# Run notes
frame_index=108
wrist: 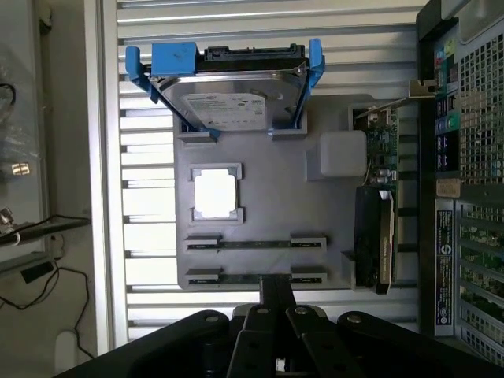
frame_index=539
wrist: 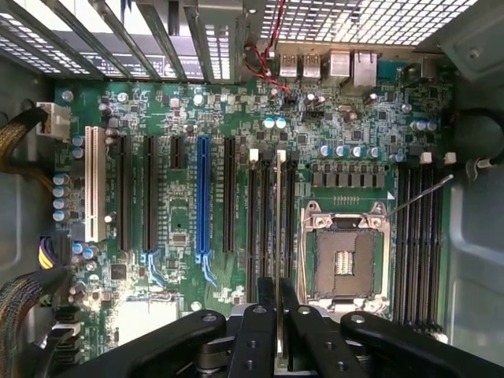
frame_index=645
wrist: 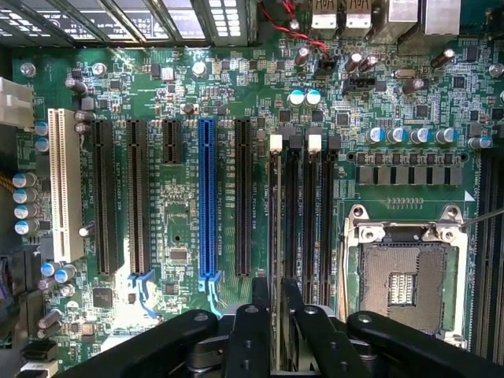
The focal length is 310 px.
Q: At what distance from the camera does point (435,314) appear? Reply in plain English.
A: The range from the camera to point (435,314) is 186 mm.
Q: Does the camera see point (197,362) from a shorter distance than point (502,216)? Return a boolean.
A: true
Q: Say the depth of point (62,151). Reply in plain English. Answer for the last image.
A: Point (62,151) appears at a camera distance of 169 mm.
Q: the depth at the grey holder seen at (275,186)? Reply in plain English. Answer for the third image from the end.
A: The distance between the lens and the grey holder seen at (275,186) is 334 mm.
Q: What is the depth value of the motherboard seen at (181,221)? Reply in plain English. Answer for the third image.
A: The motherboard seen at (181,221) has a depth from the camera of 186 mm.
